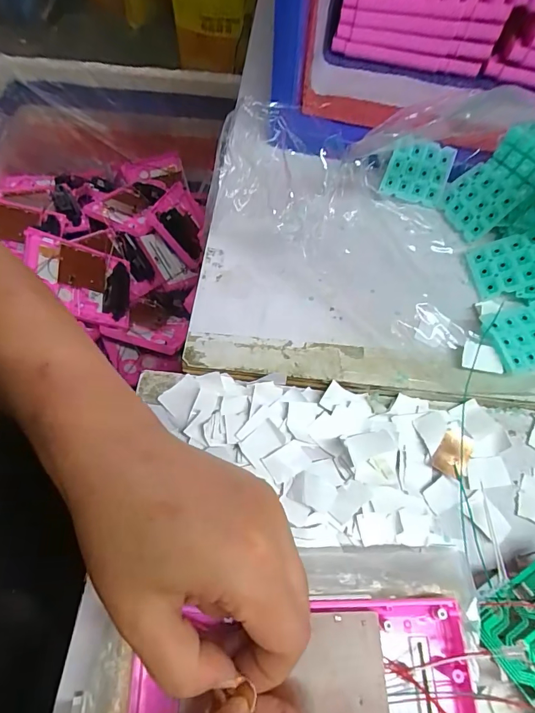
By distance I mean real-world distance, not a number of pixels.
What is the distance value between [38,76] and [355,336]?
3.355 ft

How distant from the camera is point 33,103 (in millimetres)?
968

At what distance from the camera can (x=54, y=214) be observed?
71.8 centimetres

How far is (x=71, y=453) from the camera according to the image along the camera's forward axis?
0.179 m

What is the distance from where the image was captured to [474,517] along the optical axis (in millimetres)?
272

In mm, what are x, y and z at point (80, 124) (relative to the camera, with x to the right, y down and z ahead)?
(-447, -555, 1005)

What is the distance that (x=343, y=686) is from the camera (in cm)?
20.5

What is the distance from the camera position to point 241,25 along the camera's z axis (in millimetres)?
1269

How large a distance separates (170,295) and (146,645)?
689 mm

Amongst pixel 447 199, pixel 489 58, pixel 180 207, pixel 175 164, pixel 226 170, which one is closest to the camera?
pixel 226 170

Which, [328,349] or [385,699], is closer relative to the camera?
[385,699]

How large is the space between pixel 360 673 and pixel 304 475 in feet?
0.351

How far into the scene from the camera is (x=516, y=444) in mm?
299

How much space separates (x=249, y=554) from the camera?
157mm

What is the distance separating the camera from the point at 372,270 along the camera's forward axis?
0.348 m

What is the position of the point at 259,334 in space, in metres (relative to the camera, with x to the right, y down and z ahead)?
(-0.006, -0.017, 0.318)

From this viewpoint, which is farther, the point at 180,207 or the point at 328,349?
the point at 180,207

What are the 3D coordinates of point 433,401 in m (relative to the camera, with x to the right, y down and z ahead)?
(0.123, 0.033, 0.310)

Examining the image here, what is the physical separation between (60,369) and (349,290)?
22.4 centimetres

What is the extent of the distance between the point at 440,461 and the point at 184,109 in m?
0.962

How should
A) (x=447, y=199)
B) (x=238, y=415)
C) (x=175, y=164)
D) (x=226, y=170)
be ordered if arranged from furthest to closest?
(x=175, y=164)
(x=447, y=199)
(x=226, y=170)
(x=238, y=415)

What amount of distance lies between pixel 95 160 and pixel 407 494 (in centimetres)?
113.1

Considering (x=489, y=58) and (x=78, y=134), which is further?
(x=78, y=134)
